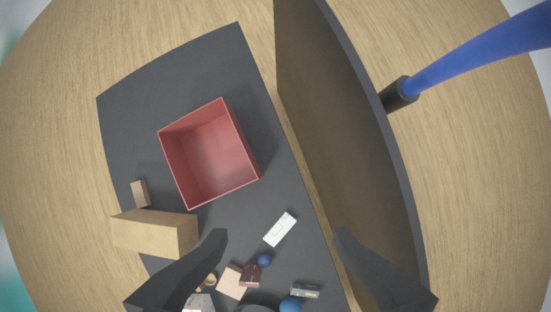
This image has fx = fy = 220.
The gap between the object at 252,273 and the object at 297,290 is 97 millimeters.
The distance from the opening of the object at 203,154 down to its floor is 122 millimeters.
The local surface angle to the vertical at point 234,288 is 90 deg.
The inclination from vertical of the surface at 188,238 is 0 deg.
